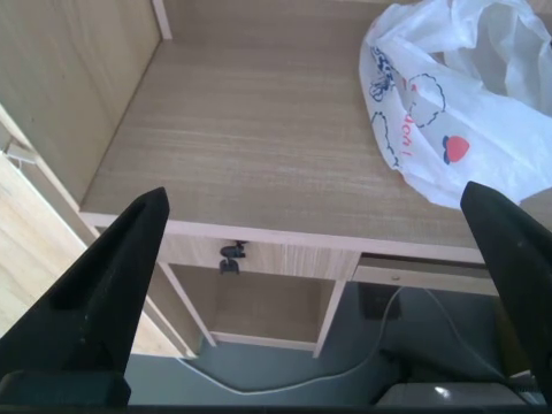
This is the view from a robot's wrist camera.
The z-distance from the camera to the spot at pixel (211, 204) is forty-one centimetres.
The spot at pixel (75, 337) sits seven centimetres from the camera.
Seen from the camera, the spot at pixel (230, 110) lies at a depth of forty-nine centimetres.
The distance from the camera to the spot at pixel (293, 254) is forty-six centimetres.
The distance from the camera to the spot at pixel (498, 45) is fifty centimetres.
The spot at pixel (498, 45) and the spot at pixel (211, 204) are forty-three centimetres apart.
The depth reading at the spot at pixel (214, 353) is ninety-seven centimetres.
